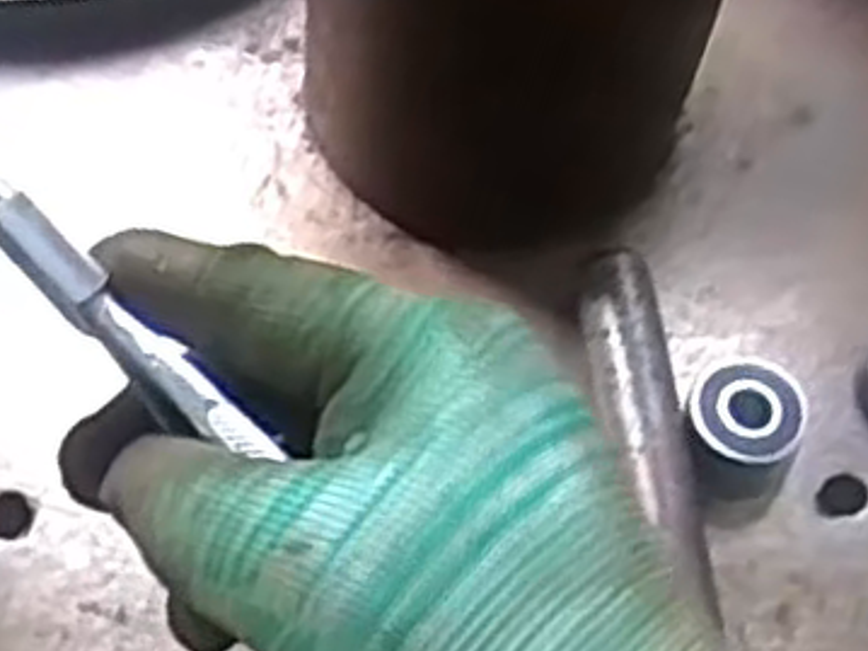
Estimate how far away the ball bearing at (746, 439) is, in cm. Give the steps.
Endpoints: (746, 360), (746, 500)
True size ≈ 3.8 cm
Apparent size = 500 − 360 = 140 px
Focal length ≈ 1590 px
Depth = focal length × true size / apparent size = 1590 × 3.8 / 140 = 43.2 cm
